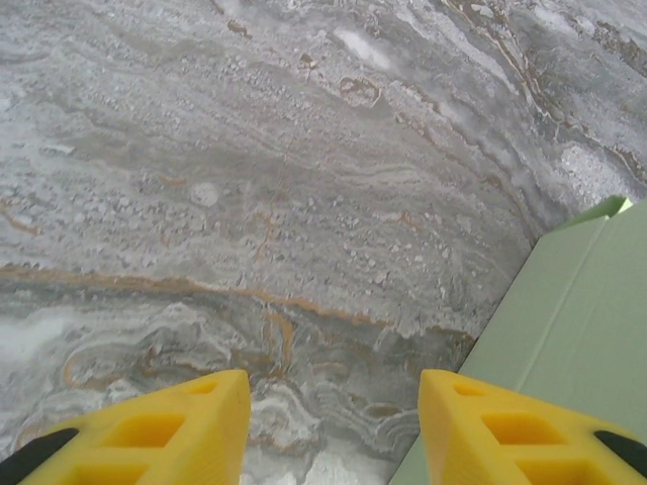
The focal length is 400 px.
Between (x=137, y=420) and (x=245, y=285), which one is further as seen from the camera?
(x=245, y=285)

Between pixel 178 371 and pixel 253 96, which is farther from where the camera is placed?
pixel 253 96

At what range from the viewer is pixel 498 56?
0.239 meters

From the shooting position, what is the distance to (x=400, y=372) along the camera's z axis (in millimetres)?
171

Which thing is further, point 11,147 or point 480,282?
point 480,282

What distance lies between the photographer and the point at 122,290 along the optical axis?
0.465 feet

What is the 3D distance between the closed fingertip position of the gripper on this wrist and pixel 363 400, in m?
0.077

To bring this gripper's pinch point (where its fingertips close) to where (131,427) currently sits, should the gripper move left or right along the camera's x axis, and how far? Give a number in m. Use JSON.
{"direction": "left", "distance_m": 0.036}

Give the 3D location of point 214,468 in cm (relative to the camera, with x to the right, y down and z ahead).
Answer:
(-2.0, 4.0, 6.9)

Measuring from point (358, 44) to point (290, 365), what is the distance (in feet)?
0.528

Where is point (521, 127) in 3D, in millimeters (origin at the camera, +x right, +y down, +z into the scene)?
(113, -68, 231)

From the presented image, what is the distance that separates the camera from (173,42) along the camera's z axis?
170mm

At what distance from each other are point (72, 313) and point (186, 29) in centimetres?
12.7

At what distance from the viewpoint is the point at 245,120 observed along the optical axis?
0.173 meters

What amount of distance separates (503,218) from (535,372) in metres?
0.095

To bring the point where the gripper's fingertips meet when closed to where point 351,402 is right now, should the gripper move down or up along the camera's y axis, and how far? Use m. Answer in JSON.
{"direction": "down", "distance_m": 0.030}

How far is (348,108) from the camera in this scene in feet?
0.632

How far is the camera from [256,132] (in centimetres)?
17.4

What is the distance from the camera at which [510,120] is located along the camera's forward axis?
23.0 cm

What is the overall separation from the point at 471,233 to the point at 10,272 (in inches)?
7.59

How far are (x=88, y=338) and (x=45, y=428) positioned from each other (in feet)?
0.096

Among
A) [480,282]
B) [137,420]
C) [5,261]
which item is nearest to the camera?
[137,420]

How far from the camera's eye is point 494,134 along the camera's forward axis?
0.223 meters

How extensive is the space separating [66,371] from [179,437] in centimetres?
9.5

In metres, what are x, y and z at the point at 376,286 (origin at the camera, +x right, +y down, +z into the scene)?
(0.021, 0.019, 0.176)

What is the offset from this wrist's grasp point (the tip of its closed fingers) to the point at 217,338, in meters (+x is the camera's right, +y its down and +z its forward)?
(-0.043, 0.001, 0.056)

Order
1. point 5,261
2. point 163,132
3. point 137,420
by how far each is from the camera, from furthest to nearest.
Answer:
1. point 163,132
2. point 5,261
3. point 137,420
